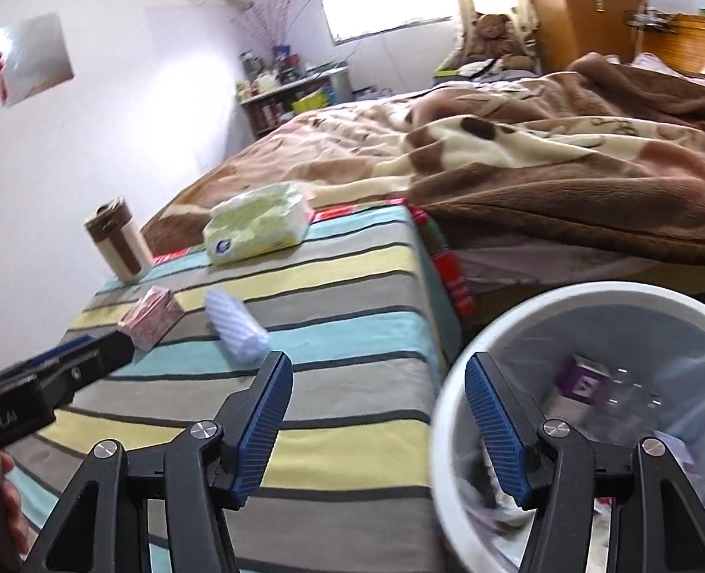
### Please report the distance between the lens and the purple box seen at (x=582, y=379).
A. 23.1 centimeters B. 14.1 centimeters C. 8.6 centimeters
A. 23.1 centimeters

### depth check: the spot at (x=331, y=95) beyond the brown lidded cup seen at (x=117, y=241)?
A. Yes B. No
A. Yes

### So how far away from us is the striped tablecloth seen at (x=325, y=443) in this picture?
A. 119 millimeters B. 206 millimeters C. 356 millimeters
B. 206 millimeters

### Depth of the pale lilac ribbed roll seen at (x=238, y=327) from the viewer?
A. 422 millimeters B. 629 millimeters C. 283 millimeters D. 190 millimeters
C. 283 millimeters

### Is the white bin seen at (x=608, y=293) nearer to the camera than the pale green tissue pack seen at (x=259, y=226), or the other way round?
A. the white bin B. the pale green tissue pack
A. the white bin

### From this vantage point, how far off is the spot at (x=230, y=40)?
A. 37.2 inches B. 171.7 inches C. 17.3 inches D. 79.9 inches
D. 79.9 inches

